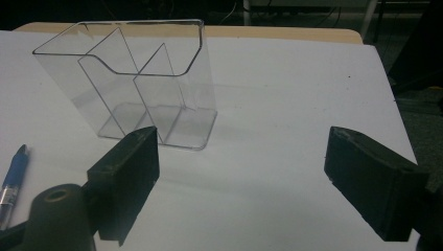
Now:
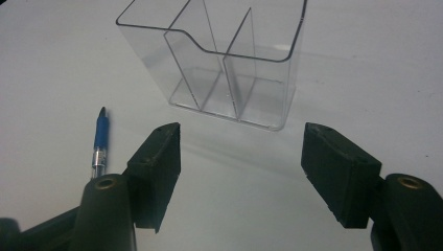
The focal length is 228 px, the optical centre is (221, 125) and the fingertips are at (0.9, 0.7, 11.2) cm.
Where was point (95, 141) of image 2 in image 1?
[5, 179]
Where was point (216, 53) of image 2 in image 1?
[126, 74]
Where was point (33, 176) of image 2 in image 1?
out of view
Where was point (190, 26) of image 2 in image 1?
[110, 58]
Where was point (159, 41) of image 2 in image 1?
[76, 69]
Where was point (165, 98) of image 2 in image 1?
[94, 132]
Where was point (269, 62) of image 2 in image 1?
[171, 77]
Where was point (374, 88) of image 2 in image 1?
[282, 108]
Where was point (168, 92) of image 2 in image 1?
[97, 126]
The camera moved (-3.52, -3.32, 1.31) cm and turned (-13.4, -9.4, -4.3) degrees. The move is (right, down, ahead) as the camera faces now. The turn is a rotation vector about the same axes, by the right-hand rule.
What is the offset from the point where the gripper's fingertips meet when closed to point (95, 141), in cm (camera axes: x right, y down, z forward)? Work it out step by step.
In image 1: (5, 179)
Lens distortion: small
Without the rotation = (5, 179) rotated by (13.4, 9.4, 4.3) degrees = (69, 109)
Disparity in y = 109 - 141 = -32 px
Pixels from centre = 109 - 125 = -16 px
Depth = (focal length × move down - pixels from centre × move ahead) / disparity = (228 × (-3.32) - (-16) × 1.31) / (-32) = (-756.96 - (-20.96)) / (-32) = -736 / (-32) = 23.0 cm
Right of the camera = (x - centre x) × depth / focal length = (95 - 221) × 23.0 / 228 = -12.7 cm
Down from the camera = (y - centre y) × depth / focal length = (141 - 125) × 23.0 / 228 = 1.6 cm
From the fingertips = (right, down, depth) - fingertips = (-12.7, 1.6, 23.0) - (0.9, 0.7, 11.2) = (-13.6, 0.9, 11.8) cm
Between the fingers? no
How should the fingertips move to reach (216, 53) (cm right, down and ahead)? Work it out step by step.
In image 1: (126, 74)
Lens distortion: small
Without the rotation = (126, 74) rotated by (13.4, 9.4, 4.3) degrees = (168, 12)
Disparity in x = 168 - 216 = -48 px
Pixels from centre = 168 - 221 = -53 px
Depth = (focal length × move right - pixels from centre × move ahead) / disparity = (228 × (-3.52) - (-53) × 1.31) / (-48) = (-802.56 - (-69.43)) / (-48) = -733.13 / (-48) = 15.3 cm
Right of the camera = (x - centre x) × depth / focal length = (216 - 221) × 15.3 / 228 = -0.3 cm
Down from the camera = (y - centre y) × depth / focal length = (53 - 125) × 15.3 / 228 = -4.8 cm
From the fingertips = (right, down, depth) - fingertips = (-0.3, -4.8, 15.3) - (0.9, 0.7, 11.2) = (-1.2, -5.5, 4.1) cm
Between the fingers? no
